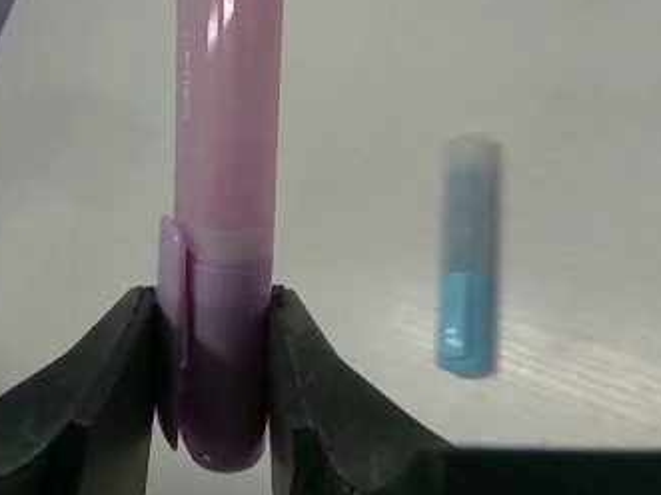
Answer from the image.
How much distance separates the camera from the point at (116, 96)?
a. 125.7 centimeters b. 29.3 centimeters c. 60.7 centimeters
c

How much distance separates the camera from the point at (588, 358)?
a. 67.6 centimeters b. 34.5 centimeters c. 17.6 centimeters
b

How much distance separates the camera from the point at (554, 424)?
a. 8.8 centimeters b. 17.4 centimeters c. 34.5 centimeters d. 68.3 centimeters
c

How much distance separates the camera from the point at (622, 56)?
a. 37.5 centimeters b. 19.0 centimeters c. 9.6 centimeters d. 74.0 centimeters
a

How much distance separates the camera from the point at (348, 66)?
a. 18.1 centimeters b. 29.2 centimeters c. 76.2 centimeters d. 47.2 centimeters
d

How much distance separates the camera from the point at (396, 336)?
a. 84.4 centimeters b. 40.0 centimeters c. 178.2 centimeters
b

